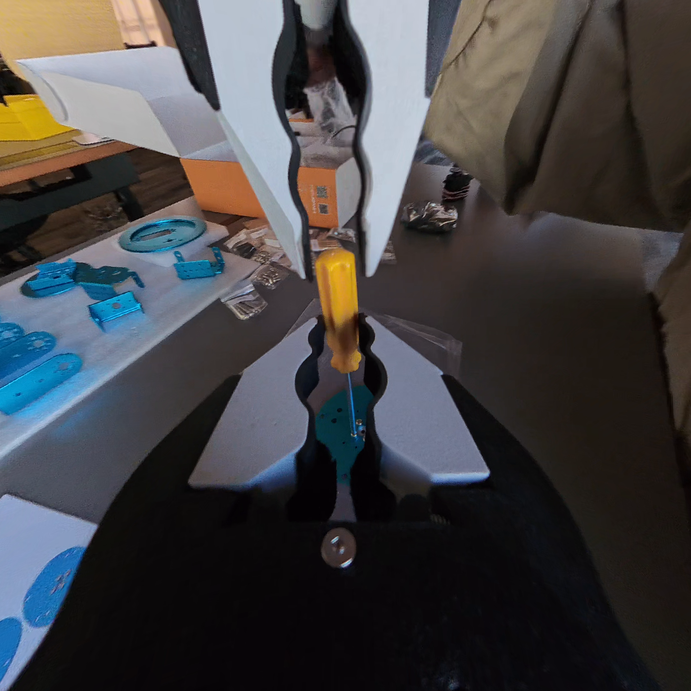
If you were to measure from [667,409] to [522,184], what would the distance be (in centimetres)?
21.3

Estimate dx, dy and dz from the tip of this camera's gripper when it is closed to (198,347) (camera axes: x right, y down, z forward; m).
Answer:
(-0.151, 0.016, 0.145)

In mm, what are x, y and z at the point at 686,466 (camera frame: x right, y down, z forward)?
(236, 83, 200)

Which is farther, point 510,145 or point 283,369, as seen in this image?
point 510,145

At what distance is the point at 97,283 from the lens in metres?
0.335

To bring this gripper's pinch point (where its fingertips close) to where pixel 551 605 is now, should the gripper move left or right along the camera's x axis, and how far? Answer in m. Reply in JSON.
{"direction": "right", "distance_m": 0.031}

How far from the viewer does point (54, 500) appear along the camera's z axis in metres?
0.201

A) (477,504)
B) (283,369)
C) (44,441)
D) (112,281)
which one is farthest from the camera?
(112,281)

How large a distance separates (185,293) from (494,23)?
362 millimetres

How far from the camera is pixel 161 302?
0.344m

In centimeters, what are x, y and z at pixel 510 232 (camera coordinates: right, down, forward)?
(24.8, -17.0, 43.6)

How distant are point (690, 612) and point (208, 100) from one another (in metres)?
0.320

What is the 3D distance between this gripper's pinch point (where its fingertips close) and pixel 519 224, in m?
0.442

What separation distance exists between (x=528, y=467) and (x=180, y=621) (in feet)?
0.236

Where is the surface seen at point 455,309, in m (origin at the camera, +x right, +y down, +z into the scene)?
(0.122, -0.040, 0.323)

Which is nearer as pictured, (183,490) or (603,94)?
(183,490)

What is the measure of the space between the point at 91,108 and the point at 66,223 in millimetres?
2699

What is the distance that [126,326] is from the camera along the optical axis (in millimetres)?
318

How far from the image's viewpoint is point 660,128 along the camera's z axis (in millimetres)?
163

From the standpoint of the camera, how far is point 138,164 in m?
3.314

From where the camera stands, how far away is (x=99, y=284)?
0.334m

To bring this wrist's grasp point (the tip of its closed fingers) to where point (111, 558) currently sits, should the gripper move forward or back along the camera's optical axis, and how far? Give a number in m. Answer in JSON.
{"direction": "back", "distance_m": 0.101}

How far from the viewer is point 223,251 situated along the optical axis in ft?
1.406

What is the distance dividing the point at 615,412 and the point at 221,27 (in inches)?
12.84

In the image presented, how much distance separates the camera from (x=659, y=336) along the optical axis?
28.3 centimetres

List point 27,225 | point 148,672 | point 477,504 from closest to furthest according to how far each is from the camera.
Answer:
point 148,672 < point 477,504 < point 27,225

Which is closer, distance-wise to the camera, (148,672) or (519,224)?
(148,672)
